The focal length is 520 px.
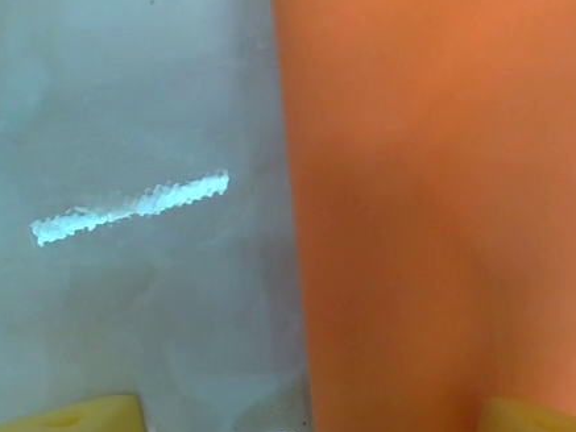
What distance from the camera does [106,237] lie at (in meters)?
0.09

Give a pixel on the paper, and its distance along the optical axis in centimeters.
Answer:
(498, 173), 8.3 centimeters

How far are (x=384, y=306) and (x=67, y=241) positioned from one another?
0.05 metres

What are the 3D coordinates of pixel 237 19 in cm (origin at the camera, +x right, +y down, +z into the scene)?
(-0.7, -2.9, 7.9)

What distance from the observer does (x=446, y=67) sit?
80 mm

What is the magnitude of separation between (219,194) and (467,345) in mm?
50

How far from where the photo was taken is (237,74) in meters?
0.08

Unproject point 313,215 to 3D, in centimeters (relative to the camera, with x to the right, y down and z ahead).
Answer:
(0.4, 0.0, 8.4)

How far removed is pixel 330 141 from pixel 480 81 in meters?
0.03

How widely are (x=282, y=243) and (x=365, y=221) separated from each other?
1.4cm

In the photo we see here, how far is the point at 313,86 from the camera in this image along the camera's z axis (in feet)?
0.26

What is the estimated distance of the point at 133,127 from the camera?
0.08 m

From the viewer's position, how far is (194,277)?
0.09 m

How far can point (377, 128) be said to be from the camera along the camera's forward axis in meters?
0.08

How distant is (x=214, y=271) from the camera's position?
8.7 centimetres
